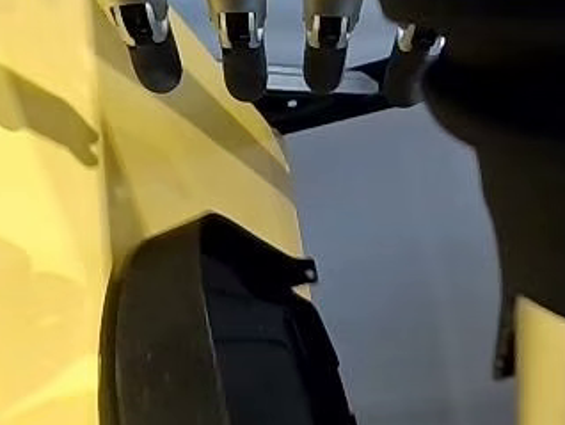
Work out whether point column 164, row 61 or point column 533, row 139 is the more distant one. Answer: point column 164, row 61
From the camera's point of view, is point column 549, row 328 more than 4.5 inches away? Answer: no
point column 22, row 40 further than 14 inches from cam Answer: no
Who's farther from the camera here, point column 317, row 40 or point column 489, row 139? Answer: point column 317, row 40
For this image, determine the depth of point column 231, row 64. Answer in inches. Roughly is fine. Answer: 7 inches
